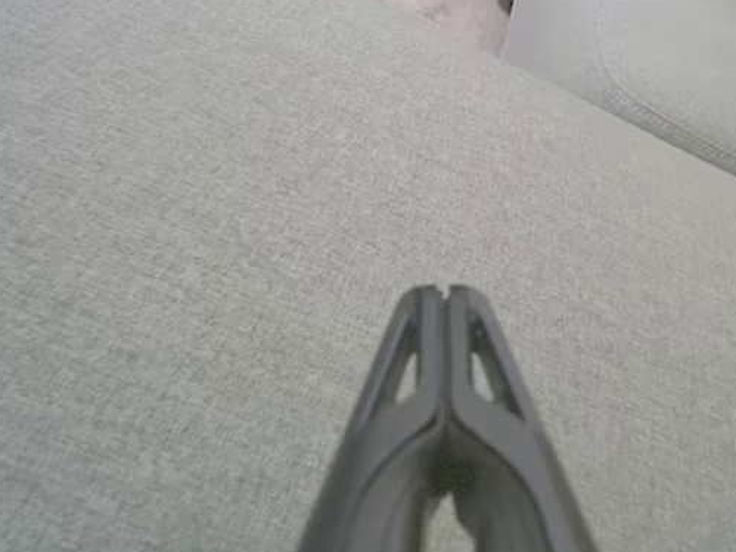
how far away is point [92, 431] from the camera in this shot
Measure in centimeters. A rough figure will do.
16 cm.
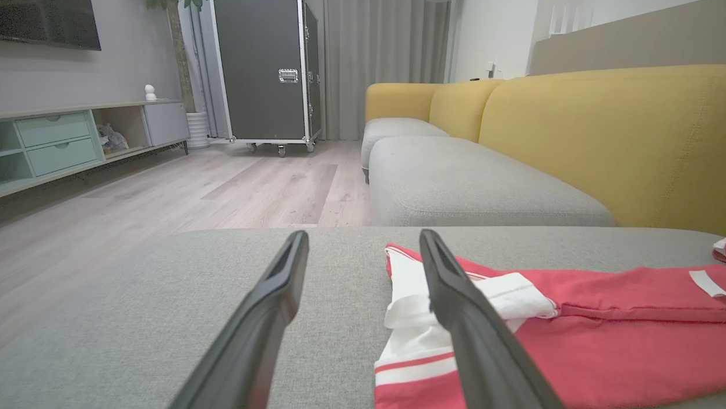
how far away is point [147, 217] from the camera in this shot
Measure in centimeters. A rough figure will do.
136 cm.
